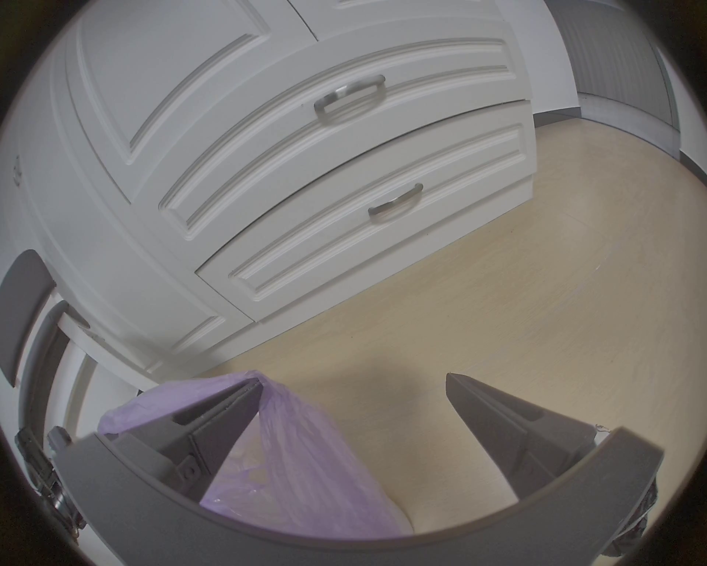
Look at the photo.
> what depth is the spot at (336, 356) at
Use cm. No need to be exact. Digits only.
36
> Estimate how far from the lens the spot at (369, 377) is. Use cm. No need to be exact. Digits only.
31
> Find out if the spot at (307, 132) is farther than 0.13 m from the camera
Yes
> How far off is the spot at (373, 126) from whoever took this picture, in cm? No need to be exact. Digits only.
23
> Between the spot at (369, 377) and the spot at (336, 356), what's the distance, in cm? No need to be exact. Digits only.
9
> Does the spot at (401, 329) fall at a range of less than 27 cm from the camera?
No
